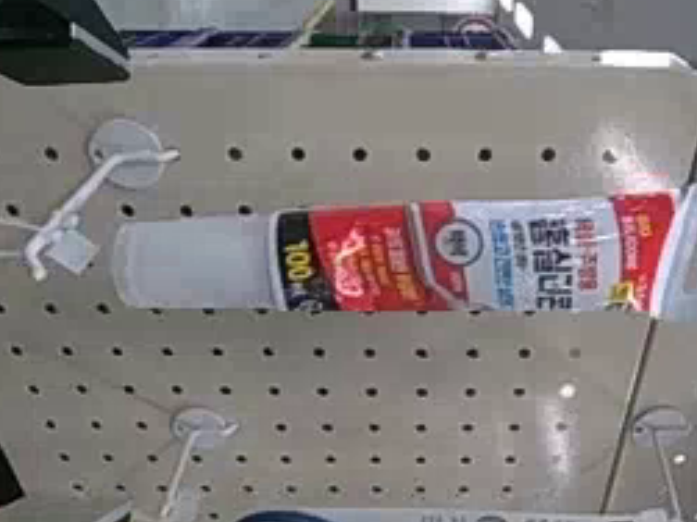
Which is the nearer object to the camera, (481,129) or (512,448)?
(481,129)

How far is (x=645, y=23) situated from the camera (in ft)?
3.23

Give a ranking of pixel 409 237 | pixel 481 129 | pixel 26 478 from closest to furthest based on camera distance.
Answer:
pixel 409 237, pixel 481 129, pixel 26 478

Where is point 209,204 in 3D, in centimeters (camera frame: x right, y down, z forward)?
(-6.6, -2.7, 30.3)

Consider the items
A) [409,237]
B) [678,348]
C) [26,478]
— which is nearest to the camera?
[409,237]

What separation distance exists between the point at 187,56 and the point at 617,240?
19.8 centimetres

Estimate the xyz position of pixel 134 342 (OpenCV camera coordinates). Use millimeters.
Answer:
(-118, 47, 351)

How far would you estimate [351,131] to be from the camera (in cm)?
27.7

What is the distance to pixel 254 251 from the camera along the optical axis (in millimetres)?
199

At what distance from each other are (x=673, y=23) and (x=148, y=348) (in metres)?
1.02

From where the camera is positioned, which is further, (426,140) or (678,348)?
(678,348)

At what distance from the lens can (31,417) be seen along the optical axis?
38.8 cm

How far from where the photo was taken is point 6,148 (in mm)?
300

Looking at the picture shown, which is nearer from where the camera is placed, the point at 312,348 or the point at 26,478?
the point at 312,348

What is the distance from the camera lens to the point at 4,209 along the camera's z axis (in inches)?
12.46

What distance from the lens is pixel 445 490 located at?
390mm

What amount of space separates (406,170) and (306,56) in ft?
0.22

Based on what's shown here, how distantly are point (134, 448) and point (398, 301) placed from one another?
0.26m

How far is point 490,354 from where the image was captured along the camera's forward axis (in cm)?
33.1

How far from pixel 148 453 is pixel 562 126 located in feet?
1.04

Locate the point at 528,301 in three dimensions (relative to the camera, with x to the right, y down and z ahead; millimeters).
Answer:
(61, 14, 198)

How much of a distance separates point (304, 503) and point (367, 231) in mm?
280

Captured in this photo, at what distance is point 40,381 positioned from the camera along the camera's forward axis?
1.222 ft
